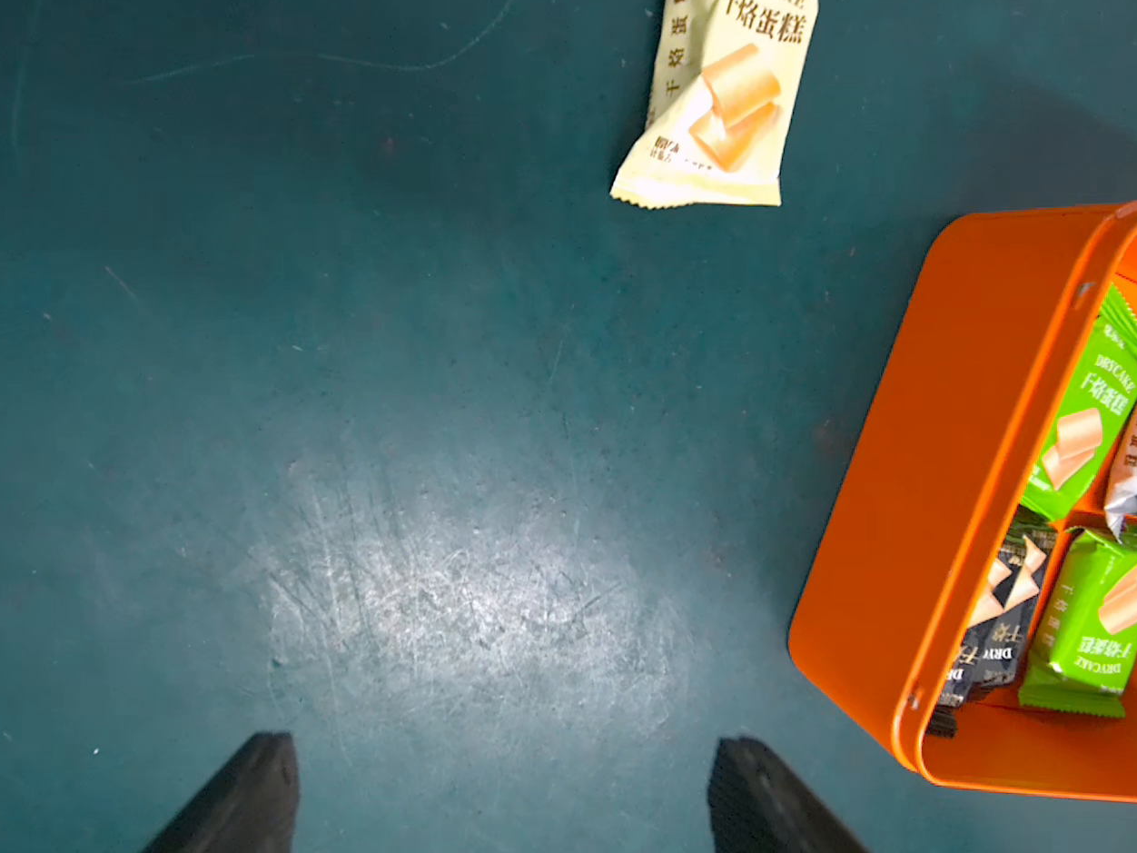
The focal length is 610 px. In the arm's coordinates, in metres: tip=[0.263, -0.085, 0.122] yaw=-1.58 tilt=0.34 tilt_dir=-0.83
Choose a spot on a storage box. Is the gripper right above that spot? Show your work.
Storage box: pixel (1015, 273)
Where the gripper would land: (423, 516)
Error right in the picture ≈ 0.183 m
Error up in the picture ≈ 0.070 m
Picture right, in the arm's axes = (cos(yaw), sin(yaw)) = (cos(-1.58), sin(-1.58)) = (-0.009, -1.000)
Picture up, in the arm's axes = (-sin(yaw), cos(yaw)) = (1.000, -0.009)
Move = error right × picture right + error up × picture up = 0.183 × (-0.009, -1.000) + 0.070 × (1.000, -0.009) = (0.068, -0.184) m
New position = tip + move = (0.263, -0.085) + (0.068, -0.184) = (0.331, -0.269) m
Distance to move = √(0.068² + (-0.184)²) = 0.196 m
Lined up (within 0.02 m)? 0.196 ≥ 0.02, so no
